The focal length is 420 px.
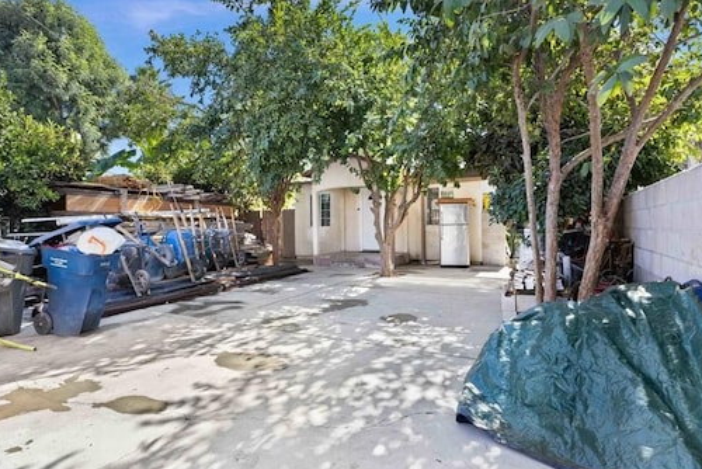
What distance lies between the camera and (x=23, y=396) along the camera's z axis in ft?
9.88

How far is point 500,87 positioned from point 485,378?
11.3ft

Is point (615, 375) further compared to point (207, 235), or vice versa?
point (207, 235)

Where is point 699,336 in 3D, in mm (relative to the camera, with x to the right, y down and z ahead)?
(1729, 508, 2174)

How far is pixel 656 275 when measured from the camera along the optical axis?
3728 mm

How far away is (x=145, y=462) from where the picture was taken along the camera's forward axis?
2.20 meters

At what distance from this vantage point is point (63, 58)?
14852 millimetres

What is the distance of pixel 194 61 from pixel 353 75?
3586 mm

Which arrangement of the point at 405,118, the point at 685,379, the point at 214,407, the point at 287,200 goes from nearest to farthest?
the point at 685,379 → the point at 214,407 → the point at 405,118 → the point at 287,200

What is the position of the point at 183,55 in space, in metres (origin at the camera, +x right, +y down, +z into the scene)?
(-3.53, -3.74, 8.72)

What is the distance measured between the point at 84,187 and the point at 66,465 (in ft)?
25.7

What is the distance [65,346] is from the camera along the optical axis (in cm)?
426

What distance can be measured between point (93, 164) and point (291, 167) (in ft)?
18.6

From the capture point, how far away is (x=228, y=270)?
30.6ft

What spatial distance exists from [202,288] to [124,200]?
3.62m

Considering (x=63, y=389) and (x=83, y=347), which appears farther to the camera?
(x=83, y=347)

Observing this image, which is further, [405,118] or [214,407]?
[405,118]

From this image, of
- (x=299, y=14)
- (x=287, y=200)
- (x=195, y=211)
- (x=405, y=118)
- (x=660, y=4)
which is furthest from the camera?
(x=287, y=200)

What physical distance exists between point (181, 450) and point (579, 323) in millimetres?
2472

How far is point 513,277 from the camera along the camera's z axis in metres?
6.10

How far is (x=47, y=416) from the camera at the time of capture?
8.88 feet

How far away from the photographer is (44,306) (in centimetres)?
466

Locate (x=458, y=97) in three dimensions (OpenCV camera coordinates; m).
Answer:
(1.08, -1.39, 4.38)
